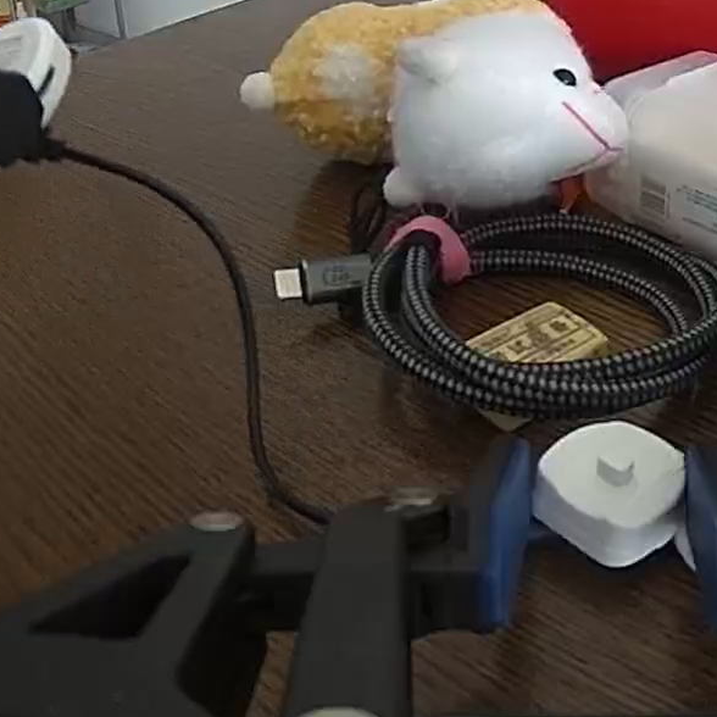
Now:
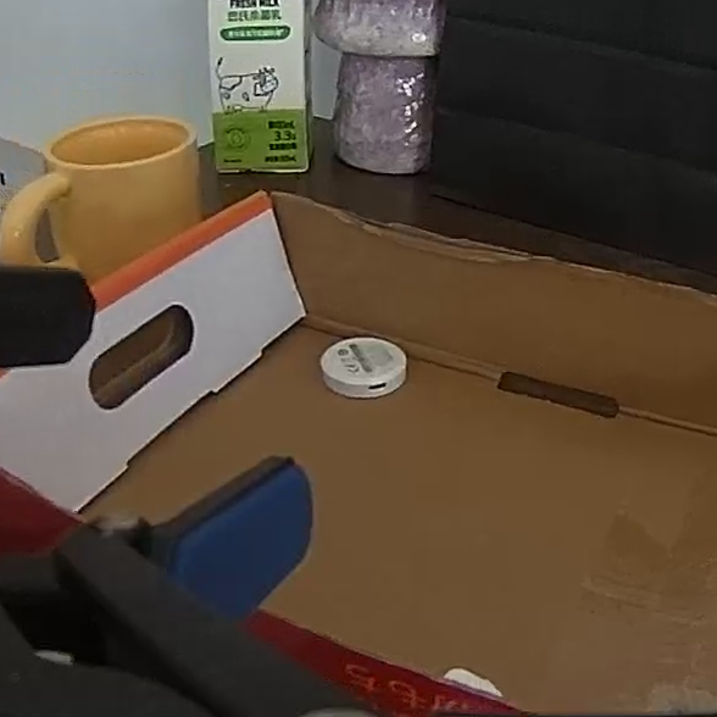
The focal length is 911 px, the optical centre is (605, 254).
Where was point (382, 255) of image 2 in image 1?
out of view
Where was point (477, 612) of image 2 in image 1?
out of view
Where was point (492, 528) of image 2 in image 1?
out of view
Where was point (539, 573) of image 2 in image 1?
out of view
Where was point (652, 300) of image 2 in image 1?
out of view
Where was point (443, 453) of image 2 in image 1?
out of view
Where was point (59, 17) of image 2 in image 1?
out of view
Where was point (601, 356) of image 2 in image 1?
out of view
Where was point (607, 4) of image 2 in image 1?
out of view
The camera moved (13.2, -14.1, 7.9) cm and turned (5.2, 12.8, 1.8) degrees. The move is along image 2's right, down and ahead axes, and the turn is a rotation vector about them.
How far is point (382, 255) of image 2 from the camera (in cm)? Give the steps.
Match in image 1: out of view, so can't triangulate
Estimated depth: about 42.3 cm
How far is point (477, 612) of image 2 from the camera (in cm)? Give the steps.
Match in image 1: out of view, so can't triangulate
Estimated depth: about 29.7 cm
